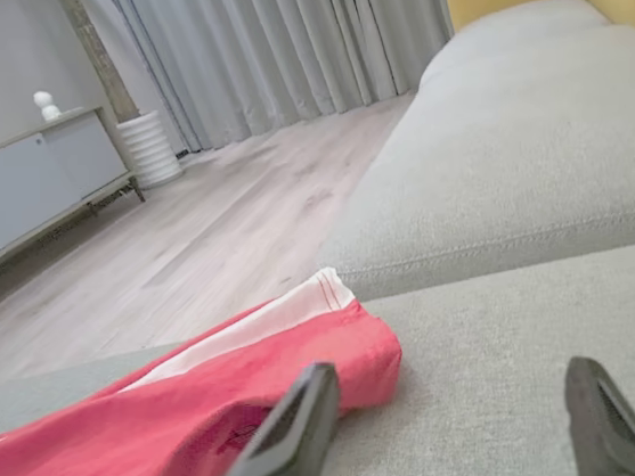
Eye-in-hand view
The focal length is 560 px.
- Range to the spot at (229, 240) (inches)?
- 79.4 inches.
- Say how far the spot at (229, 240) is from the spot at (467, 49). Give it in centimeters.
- 97.6 centimeters.
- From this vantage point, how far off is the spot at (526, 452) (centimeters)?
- 20.7 centimeters.
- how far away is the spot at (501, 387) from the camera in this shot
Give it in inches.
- 9.8 inches.
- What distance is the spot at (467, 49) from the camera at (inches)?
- 68.4 inches.
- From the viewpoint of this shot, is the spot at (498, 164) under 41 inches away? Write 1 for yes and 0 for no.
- 1
